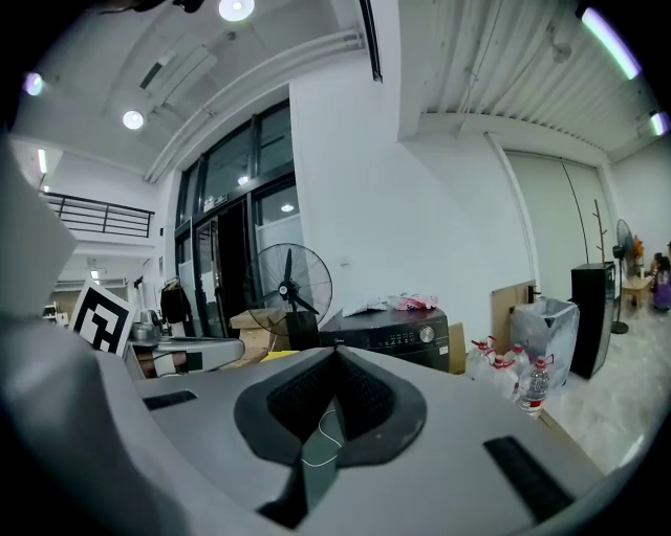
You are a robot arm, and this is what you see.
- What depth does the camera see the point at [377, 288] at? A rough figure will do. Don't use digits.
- One hundred thirty-seven centimetres.
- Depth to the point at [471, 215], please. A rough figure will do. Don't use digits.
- One hundred fourteen centimetres.
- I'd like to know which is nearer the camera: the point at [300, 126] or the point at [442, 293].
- The point at [442, 293].
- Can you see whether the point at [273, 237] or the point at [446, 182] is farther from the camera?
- The point at [273, 237].
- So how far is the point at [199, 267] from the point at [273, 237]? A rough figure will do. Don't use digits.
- One hundred seventy-nine centimetres.
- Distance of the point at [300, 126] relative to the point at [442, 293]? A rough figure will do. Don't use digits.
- Two hundred forty-nine centimetres.
